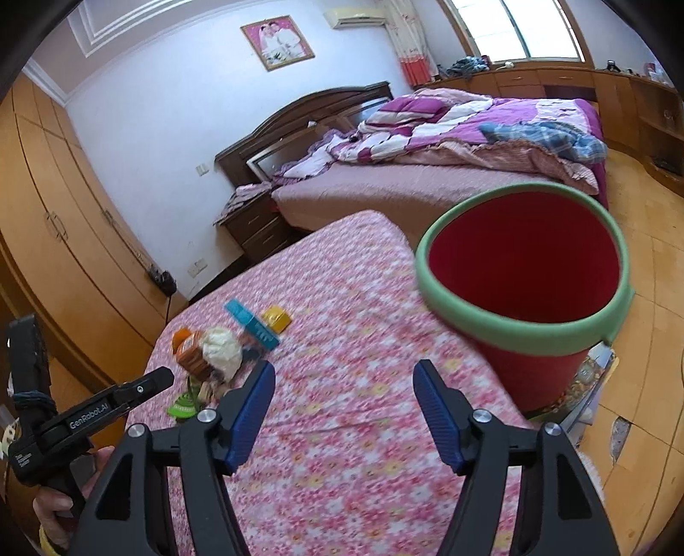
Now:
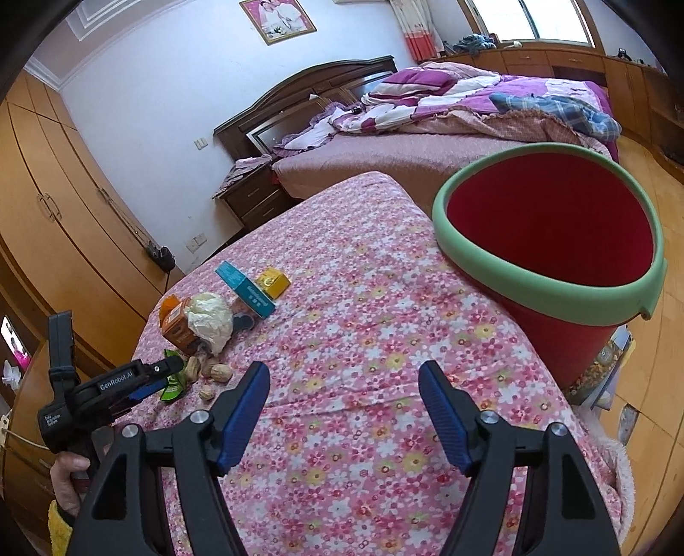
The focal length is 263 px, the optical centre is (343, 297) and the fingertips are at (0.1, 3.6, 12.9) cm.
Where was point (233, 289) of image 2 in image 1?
[242, 324]
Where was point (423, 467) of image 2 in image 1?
[400, 471]
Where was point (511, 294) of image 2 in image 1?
[477, 333]
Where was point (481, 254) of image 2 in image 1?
[453, 301]
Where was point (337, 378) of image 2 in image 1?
[332, 402]
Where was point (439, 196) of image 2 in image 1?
[422, 243]
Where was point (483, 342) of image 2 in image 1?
[451, 373]
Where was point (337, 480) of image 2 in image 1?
[332, 483]
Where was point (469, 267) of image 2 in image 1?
[442, 311]
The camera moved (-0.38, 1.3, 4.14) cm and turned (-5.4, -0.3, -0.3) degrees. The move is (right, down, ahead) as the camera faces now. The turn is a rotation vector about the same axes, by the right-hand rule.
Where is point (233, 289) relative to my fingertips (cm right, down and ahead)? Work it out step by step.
Same point in image 1: (242, 324)
Lens distortion: too large to triangulate
Depth by eye ≈ 23.4 cm
Right of the camera ≈ -10.4 cm
Down from the camera ≈ -0.7 cm
Offset = (right, down, depth) − fingertips = (-10.4, -0.7, 23.4) − (0.1, 3.6, 12.9) = (-10.5, -4.3, 10.5) cm
If I closed now, would that point be between the fingertips? no
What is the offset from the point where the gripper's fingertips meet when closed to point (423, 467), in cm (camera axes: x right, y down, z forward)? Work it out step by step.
Same point in image 1: (400, 471)
Lens distortion: too large to triangulate
Depth by eye ≈ 11.1 cm
Right of the camera ≈ 4.1 cm
Down from the camera ≈ 8.8 cm
Offset = (right, down, depth) − fingertips = (4.1, 8.8, 11.1) − (0.1, 3.6, 12.9) = (4.0, 5.2, -1.8) cm
If I closed now, would that point be between the fingertips? no
